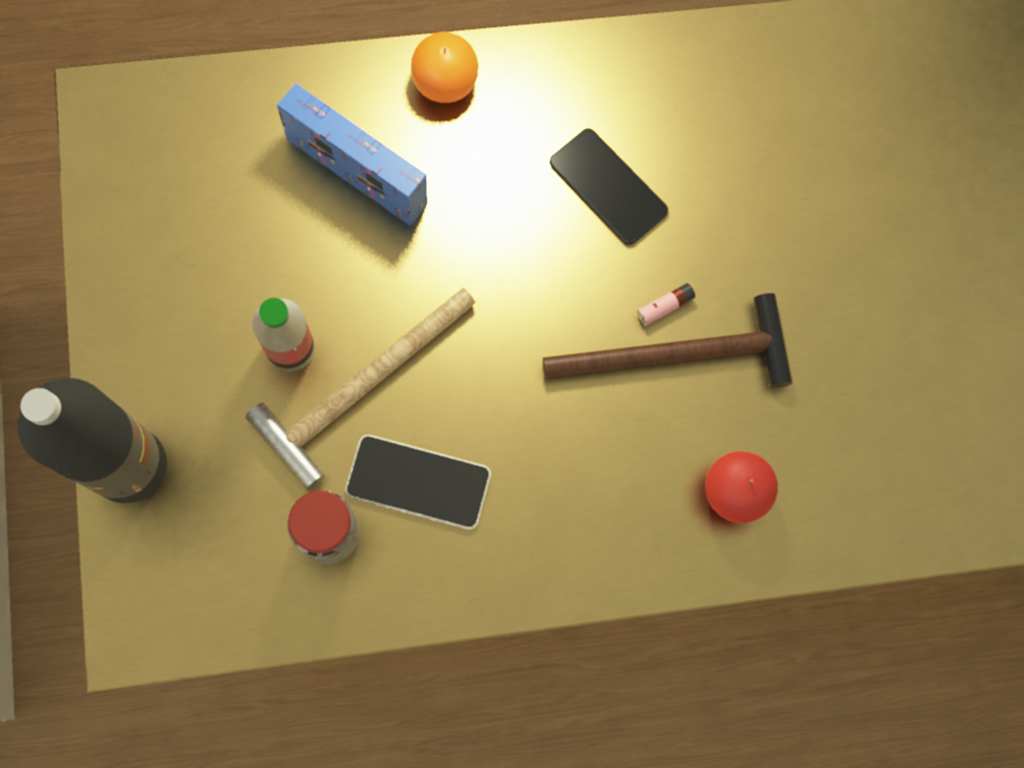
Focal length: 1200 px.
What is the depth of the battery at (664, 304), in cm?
146.0
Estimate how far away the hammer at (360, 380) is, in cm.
138.1
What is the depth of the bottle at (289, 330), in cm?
127.1
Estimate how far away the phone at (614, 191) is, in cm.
149.0
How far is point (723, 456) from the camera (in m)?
1.357
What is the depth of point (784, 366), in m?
1.408
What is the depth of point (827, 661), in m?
1.976
